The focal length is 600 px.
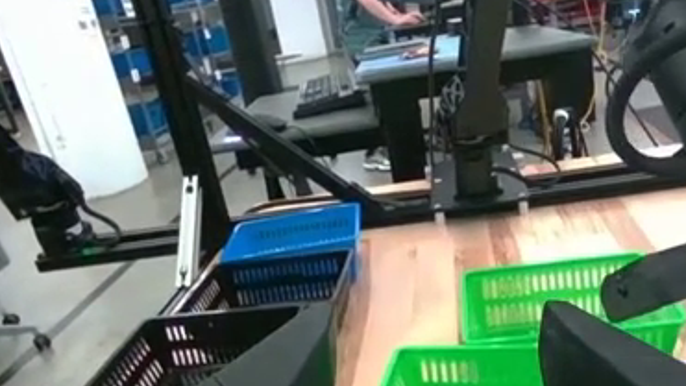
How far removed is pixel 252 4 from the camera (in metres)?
2.127

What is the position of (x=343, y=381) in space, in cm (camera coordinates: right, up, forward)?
(0.0, -16.5, 50.8)

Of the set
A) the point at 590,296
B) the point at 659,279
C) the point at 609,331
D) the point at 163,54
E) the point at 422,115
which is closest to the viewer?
the point at 609,331

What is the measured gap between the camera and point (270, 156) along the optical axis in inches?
34.14

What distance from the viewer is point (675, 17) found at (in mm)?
272

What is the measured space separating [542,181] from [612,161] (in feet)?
0.376

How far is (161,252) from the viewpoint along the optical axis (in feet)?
3.098

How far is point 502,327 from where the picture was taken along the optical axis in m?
0.514

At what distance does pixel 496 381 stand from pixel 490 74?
373 millimetres

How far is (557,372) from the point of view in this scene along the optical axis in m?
0.090

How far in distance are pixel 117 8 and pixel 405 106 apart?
448.1cm

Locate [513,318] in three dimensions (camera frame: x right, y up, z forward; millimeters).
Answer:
(152, -112, 513)

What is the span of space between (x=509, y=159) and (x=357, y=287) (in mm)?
351

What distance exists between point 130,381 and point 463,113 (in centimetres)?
46.3

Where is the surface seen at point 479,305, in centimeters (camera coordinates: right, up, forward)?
(12.2, -10.1, 51.6)

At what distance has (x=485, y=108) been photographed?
70.4 centimetres

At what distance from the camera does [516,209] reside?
31.01 inches

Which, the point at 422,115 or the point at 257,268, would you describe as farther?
the point at 422,115

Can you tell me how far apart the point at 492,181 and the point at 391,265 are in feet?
0.659

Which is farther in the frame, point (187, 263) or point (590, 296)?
point (187, 263)

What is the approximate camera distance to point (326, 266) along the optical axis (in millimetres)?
643

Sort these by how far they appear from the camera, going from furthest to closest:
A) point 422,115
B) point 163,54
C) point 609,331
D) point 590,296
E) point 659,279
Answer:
point 422,115 > point 163,54 > point 590,296 > point 659,279 > point 609,331

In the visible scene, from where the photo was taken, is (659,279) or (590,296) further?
(590,296)
